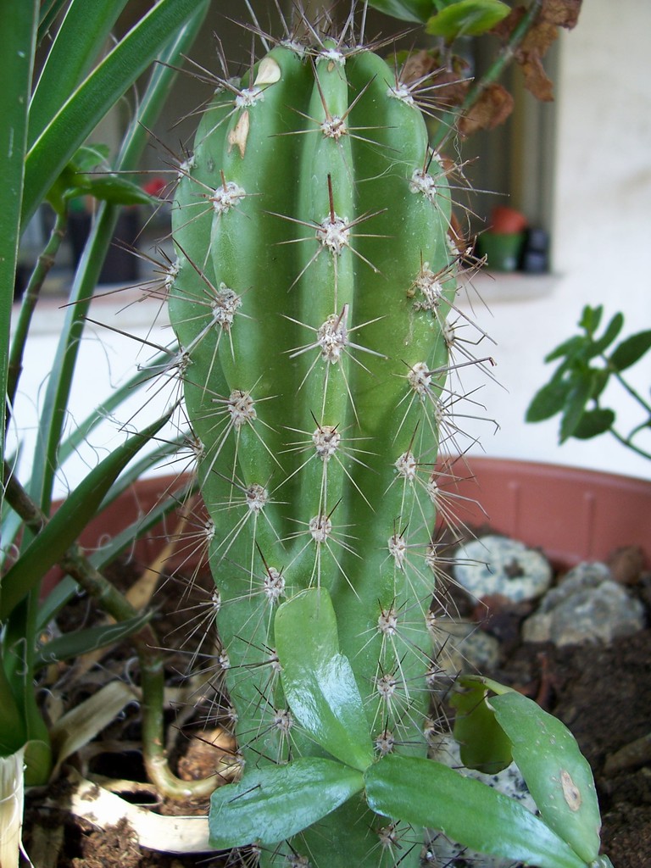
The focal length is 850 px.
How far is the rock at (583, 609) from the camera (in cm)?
56.0
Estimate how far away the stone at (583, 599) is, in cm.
56.0
